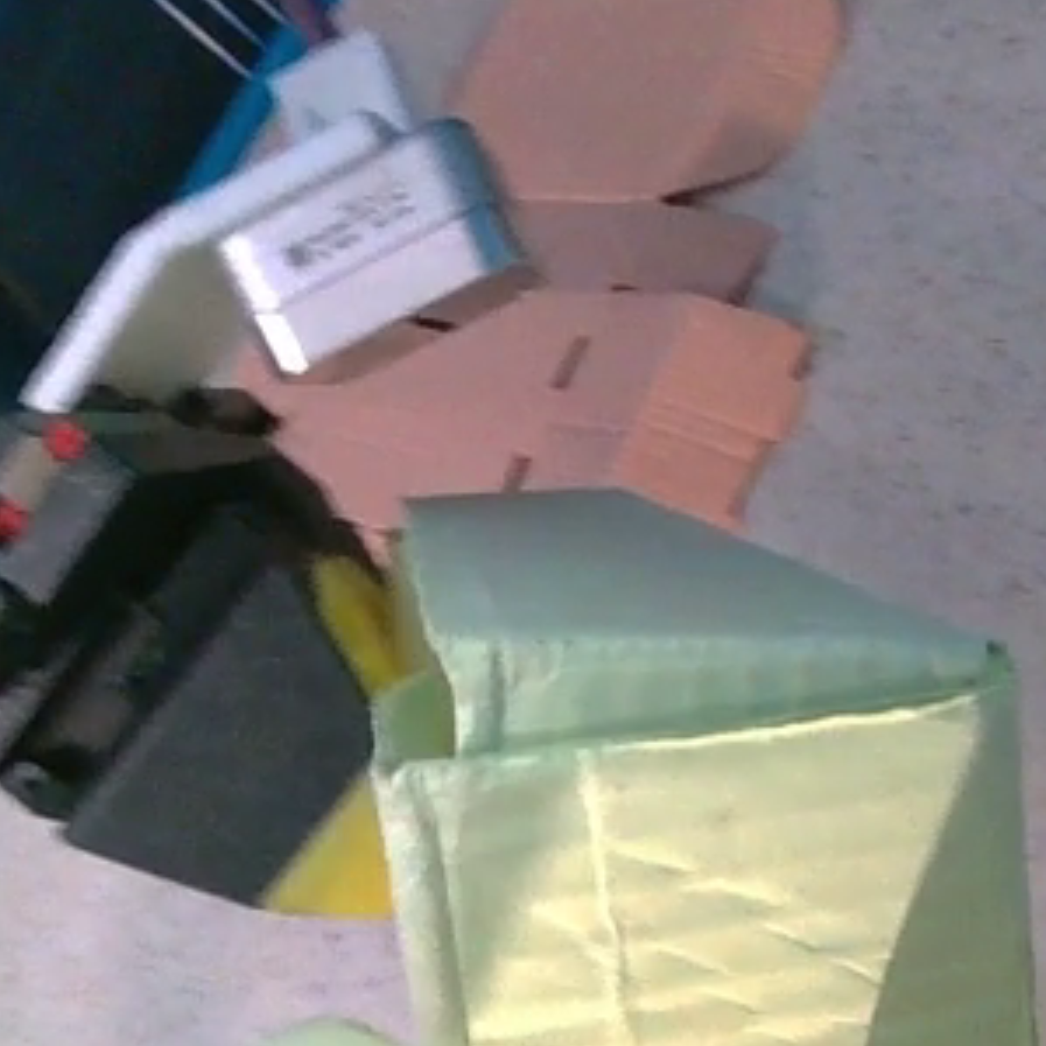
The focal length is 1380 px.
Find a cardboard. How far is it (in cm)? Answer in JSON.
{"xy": [704, 827], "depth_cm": 8.9}
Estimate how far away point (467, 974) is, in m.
0.089
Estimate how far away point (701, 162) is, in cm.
46.6
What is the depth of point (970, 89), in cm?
41.4
